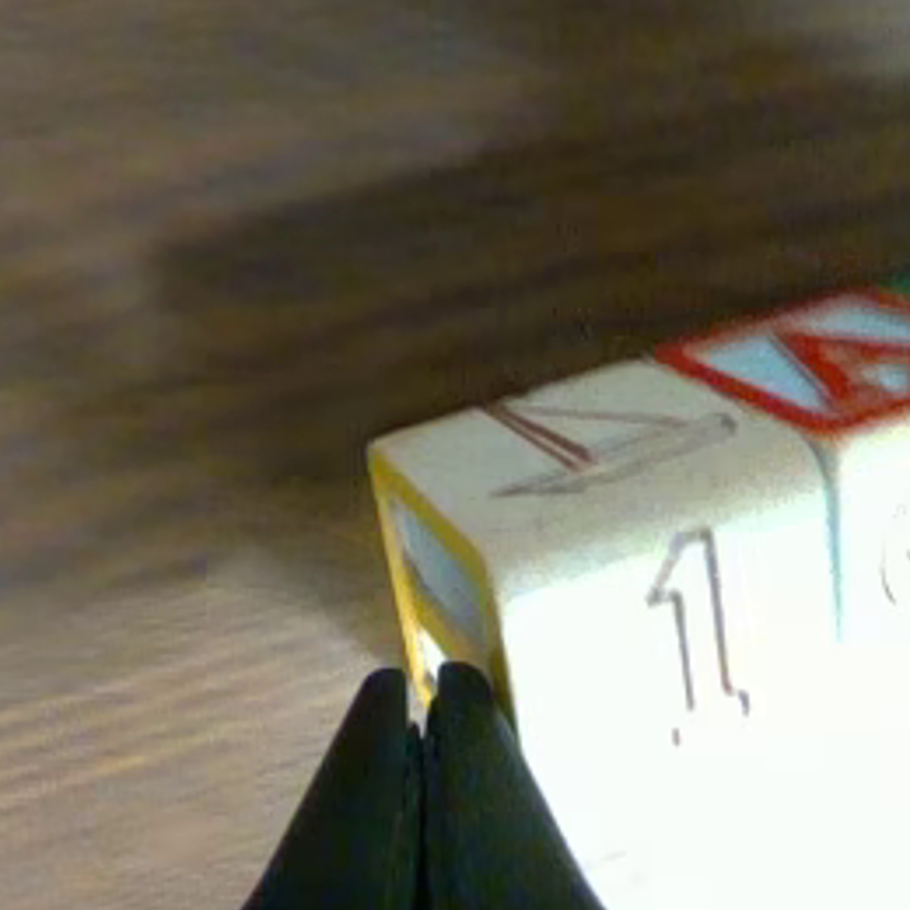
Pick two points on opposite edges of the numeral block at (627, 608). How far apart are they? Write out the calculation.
Real size ≈ 3.8 cm
Opposite edges: (558, 383), (682, 784)
Size in pixels = √((682 - 558)² + (784 - 383)²) = 420 px
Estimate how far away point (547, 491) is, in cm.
9.7
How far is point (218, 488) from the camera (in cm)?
10.9
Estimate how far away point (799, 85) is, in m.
0.12
